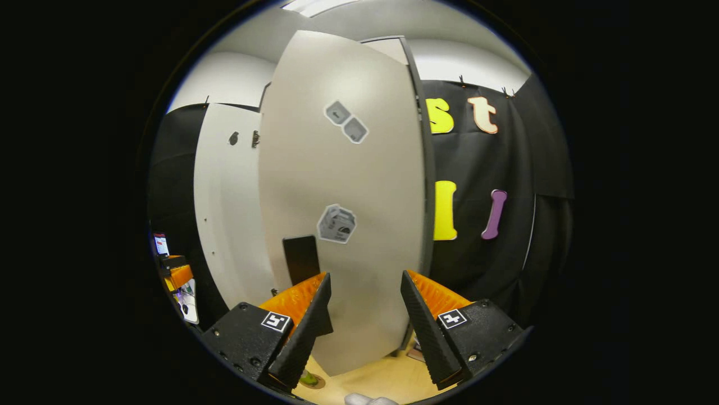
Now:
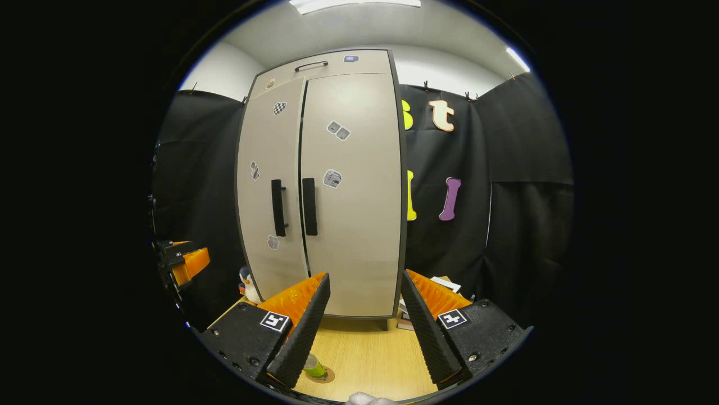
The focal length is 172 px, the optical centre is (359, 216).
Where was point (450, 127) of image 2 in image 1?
[494, 128]
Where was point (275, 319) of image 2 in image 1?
on the gripper
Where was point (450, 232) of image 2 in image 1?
[491, 252]
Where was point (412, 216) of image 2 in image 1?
[451, 234]
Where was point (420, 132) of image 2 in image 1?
[462, 135]
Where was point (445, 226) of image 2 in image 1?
[487, 245]
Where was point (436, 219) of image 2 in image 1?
[478, 238]
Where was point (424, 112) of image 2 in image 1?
[465, 112]
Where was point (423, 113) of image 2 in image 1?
[464, 113]
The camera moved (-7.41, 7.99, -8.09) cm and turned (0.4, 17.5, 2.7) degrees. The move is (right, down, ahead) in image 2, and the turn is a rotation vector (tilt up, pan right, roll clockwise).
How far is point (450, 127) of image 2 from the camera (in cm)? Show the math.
Same point in image 1: (494, 128)
Lens distortion: too large to triangulate
Depth ≈ 74.9 cm
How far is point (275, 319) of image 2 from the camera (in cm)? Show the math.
Same point in image 1: it moves with the camera, so can't triangulate
Depth ≈ 6.4 cm
